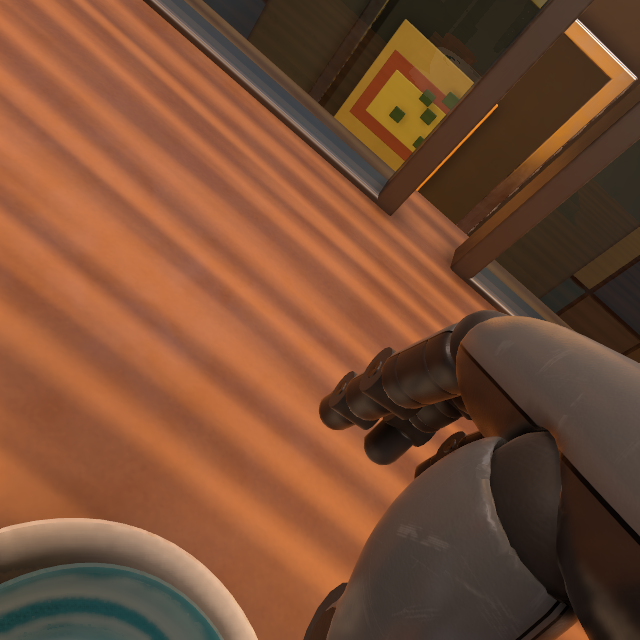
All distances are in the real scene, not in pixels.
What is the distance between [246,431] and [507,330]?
27.8 cm

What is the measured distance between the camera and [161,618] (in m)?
0.232

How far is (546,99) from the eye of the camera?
64.13 inches

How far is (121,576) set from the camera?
22.0 centimetres

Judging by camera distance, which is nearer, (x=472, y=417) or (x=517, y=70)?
(x=472, y=417)

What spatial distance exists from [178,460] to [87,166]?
24.6cm

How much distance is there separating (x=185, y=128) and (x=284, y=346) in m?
0.252

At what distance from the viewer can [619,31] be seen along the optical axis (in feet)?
4.968

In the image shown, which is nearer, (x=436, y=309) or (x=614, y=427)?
(x=614, y=427)

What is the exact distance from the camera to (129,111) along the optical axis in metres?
0.497

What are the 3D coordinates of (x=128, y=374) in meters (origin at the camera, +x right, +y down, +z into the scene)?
(-0.120, 0.034, 0.341)

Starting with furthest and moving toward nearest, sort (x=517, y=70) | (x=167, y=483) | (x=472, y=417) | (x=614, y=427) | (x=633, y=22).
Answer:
1. (x=633, y=22)
2. (x=517, y=70)
3. (x=167, y=483)
4. (x=472, y=417)
5. (x=614, y=427)

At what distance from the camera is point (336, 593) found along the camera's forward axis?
10.6 cm

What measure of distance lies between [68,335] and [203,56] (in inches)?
17.47

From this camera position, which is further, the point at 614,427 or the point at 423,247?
the point at 423,247

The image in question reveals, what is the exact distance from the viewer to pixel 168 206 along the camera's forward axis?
45.3 centimetres

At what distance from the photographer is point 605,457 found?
0.070 m

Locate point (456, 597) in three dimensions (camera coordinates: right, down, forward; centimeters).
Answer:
(2.0, 4.1, 8.0)

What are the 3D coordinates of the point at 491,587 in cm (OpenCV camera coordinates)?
(2.4, 3.8, 7.8)

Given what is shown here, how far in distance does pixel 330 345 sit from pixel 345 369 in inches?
0.97

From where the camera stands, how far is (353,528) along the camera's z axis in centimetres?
37.2

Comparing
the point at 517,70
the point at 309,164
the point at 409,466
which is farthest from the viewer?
the point at 309,164

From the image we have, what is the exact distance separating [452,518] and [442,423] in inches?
4.61
